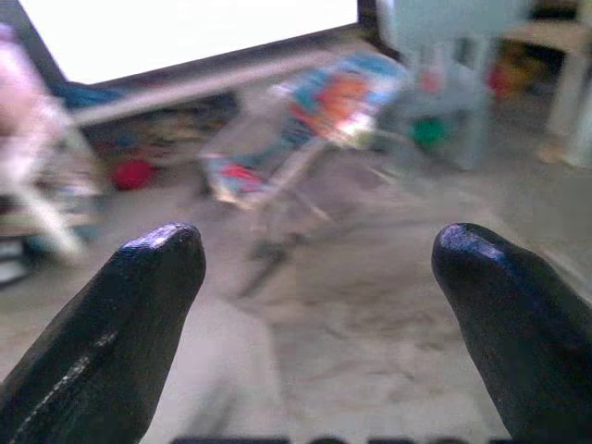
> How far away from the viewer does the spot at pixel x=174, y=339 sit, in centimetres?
8.9
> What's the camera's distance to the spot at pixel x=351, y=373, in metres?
0.844
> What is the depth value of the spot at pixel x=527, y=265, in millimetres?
73
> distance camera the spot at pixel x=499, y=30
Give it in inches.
36.7
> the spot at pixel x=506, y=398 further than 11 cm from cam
no
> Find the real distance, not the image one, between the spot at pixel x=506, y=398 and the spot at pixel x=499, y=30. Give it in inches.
43.4
